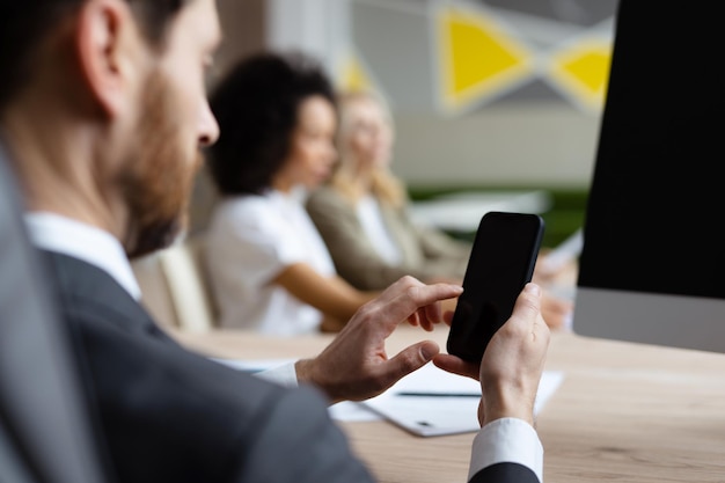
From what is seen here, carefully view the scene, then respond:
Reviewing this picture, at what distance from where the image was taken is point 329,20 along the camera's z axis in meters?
5.53

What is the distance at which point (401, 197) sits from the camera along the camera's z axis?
3.78 meters

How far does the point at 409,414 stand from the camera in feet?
3.50

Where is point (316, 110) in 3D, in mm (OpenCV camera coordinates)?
(-133, -382, 2744)

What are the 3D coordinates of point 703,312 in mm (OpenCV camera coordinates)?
(351, 73, 968)

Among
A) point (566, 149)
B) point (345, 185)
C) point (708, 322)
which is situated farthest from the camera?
point (566, 149)

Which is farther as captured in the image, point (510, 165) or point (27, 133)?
point (510, 165)

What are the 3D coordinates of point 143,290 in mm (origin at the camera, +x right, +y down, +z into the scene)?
(-502, 111, 2150)

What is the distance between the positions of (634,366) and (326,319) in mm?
1189

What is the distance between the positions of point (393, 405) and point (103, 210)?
1.88 ft

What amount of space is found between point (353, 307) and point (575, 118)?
10.6 feet

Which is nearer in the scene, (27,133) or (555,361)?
(27,133)

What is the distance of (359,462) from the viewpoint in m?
0.58

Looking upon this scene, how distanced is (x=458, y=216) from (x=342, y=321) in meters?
2.05

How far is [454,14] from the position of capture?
17.5ft

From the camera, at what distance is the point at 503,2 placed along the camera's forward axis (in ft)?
17.2

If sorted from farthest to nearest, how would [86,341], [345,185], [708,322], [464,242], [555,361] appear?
1. [464,242]
2. [345,185]
3. [555,361]
4. [708,322]
5. [86,341]

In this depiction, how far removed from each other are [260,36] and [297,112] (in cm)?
281

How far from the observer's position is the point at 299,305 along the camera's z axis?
96.0 inches

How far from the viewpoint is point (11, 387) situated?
41cm

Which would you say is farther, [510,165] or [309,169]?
[510,165]

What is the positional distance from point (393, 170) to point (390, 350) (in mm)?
4120

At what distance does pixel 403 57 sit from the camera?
5.42 meters
